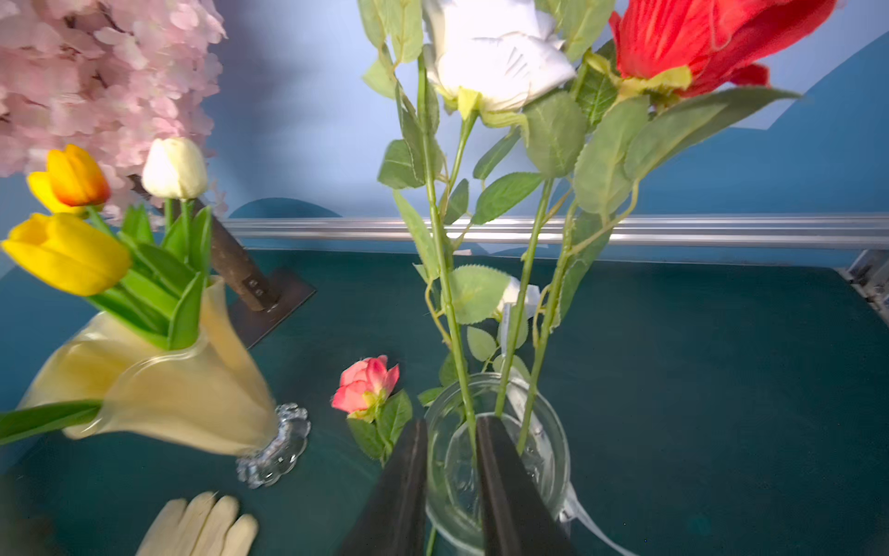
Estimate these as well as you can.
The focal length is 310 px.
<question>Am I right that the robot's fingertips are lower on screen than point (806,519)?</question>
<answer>No.</answer>
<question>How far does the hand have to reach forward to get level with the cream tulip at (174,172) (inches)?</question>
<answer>7.2</answer>
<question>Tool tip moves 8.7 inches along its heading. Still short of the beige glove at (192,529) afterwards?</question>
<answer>No.</answer>
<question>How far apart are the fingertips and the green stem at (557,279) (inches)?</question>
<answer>4.3</answer>
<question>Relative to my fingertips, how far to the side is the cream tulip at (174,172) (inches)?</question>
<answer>left: 8.4</answer>
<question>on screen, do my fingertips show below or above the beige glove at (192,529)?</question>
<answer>Above.</answer>
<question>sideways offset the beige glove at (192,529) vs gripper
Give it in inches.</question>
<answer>left: 11.2</answer>
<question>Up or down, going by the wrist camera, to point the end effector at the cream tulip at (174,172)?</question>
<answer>up</answer>
